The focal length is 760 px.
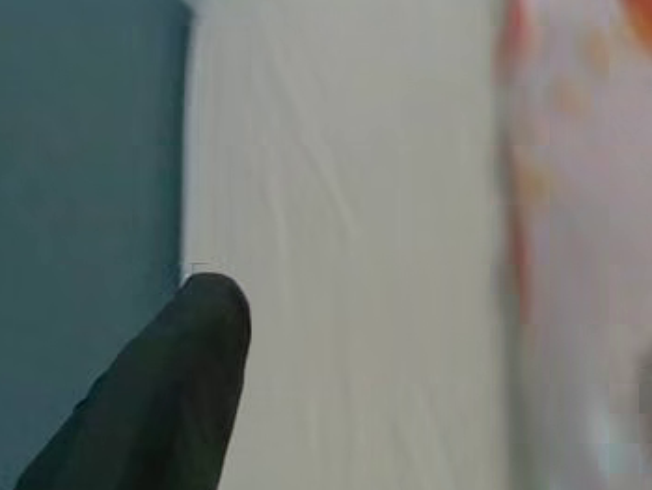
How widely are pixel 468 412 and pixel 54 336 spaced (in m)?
0.238

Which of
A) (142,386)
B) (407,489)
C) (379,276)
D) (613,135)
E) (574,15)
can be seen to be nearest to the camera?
(142,386)

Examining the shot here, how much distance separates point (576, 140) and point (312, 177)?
0.355 m

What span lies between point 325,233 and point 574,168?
31.4 cm

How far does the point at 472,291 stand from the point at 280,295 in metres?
0.143

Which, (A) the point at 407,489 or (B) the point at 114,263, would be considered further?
(B) the point at 114,263

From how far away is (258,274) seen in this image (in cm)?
50.0

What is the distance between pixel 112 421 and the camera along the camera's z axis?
7.5 cm

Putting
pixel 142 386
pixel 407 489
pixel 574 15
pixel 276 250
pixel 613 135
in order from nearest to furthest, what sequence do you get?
pixel 142 386 → pixel 613 135 → pixel 574 15 → pixel 407 489 → pixel 276 250

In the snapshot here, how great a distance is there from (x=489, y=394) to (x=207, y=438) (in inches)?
10.53

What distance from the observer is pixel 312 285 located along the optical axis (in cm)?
46.0

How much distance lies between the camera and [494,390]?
338mm

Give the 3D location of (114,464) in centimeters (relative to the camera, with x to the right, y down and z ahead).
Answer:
(-1.9, 2.0, 7.1)

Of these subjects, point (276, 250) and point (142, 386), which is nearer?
point (142, 386)

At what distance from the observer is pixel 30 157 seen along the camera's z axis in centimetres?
49.9

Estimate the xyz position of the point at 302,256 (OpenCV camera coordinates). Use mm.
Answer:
(-14, 7, 482)

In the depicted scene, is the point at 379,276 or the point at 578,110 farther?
the point at 379,276

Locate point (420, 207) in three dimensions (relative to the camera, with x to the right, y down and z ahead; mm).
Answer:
(54, -21, 430)

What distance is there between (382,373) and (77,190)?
0.257 meters

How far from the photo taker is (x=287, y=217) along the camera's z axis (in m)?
0.513

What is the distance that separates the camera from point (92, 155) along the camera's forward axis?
0.555 metres

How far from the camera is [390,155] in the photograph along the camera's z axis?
1.555ft

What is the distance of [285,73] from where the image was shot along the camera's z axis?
61.6 cm
